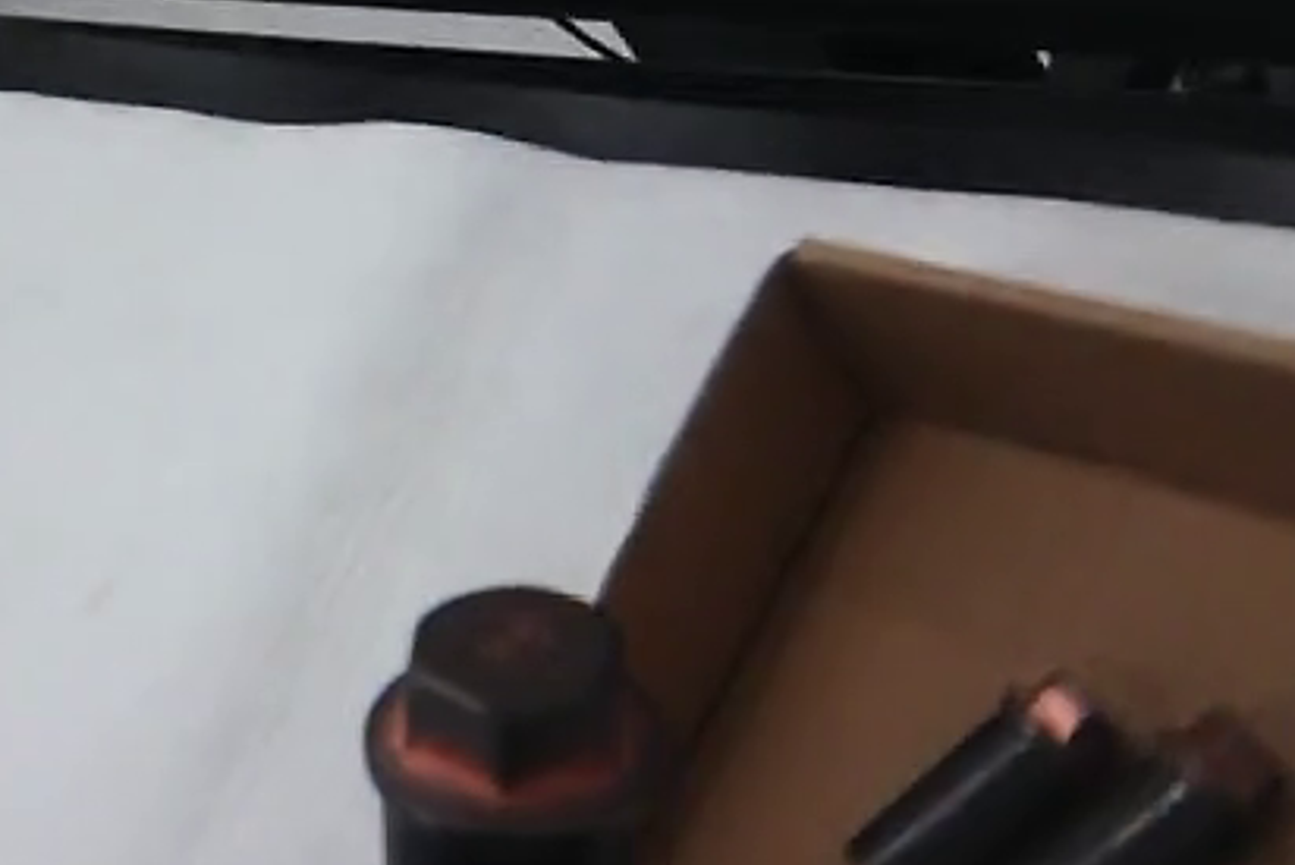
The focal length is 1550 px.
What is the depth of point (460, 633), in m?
0.098
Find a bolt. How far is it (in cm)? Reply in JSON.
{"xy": [517, 671], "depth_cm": 9.5}
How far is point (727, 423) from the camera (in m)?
0.267
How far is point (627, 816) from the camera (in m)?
0.096
